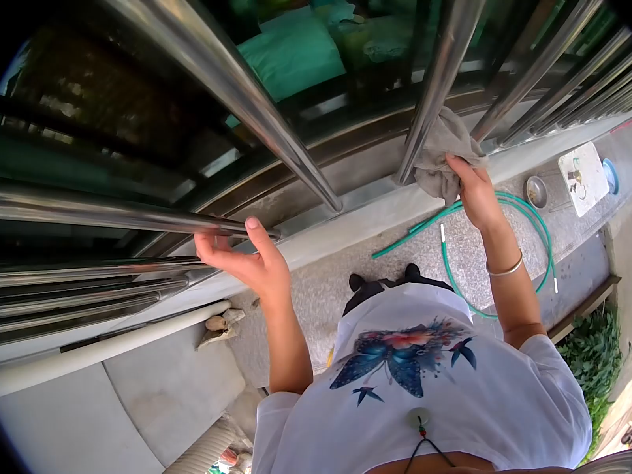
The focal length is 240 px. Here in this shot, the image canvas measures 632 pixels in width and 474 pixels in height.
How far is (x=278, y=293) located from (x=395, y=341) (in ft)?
0.564

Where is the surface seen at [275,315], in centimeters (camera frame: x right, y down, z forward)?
(-5.6, 10.6, 31.8)

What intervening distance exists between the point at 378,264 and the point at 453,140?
1.222m

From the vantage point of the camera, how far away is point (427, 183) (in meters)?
0.339

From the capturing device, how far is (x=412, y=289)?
1.469ft

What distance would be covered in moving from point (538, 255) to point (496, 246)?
5.178 feet

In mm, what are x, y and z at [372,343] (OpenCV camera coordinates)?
(77, 147, 308)

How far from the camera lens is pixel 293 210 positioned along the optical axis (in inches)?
18.56

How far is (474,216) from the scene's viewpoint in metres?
0.280

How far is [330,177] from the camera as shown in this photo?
45.4 centimetres

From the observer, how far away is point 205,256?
0.837 feet

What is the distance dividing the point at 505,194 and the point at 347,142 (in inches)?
55.72

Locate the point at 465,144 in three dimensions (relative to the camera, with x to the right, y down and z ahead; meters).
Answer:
(0.179, -0.117, 0.240)

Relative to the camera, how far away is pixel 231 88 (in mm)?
88

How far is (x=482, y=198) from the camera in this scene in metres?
0.254

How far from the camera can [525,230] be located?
1197mm
